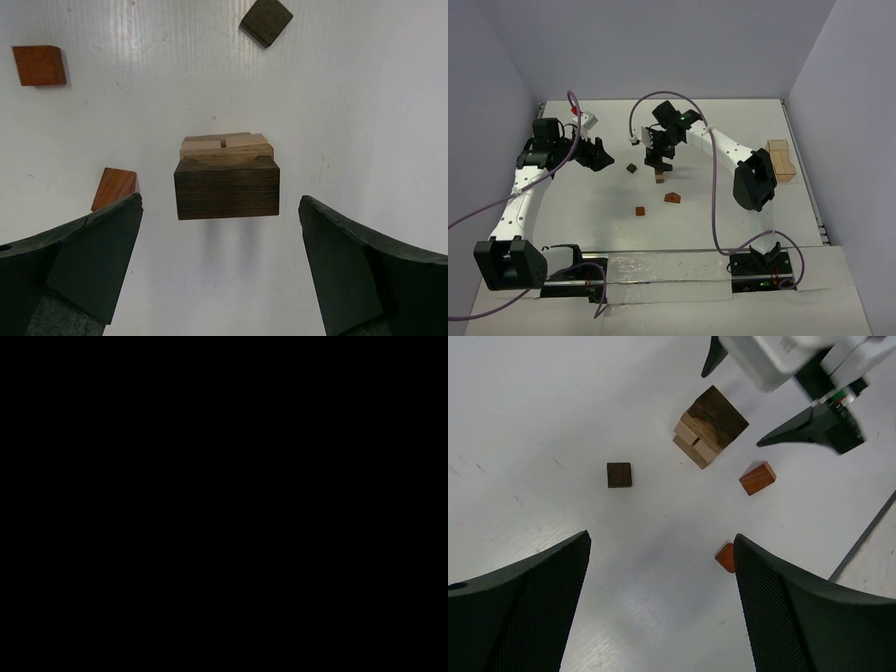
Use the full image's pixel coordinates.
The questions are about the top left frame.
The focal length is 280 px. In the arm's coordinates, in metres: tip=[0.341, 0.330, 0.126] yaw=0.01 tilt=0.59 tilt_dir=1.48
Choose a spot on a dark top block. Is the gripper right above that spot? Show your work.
Dark top block: at (227, 188)
Spot straight below the gripper: (219, 195)
Error right in the image ≈ 0.004 m
Error up in the image ≈ 0.005 m
Image right, in the arm's axes = (cos(yaw), sin(yaw)) = (cos(0.01), sin(0.01)) = (1.000, 0.010)
Image up, in the arm's axes = (-sin(yaw), cos(yaw)) = (-0.010, 1.000)
Move = error right × image right + error up × image up = 0.004 × (1.000, 0.010) + 0.005 × (-0.010, 1.000) = (0.004, 0.005) m
New position = tip + move = (0.341, 0.330) + (0.004, 0.005) = (0.345, 0.335) m
Length of the move = √(0.004² + 0.005²) = 0.006 m
Lined up (within 0.02 m)? 0.006 < 0.02, so yes
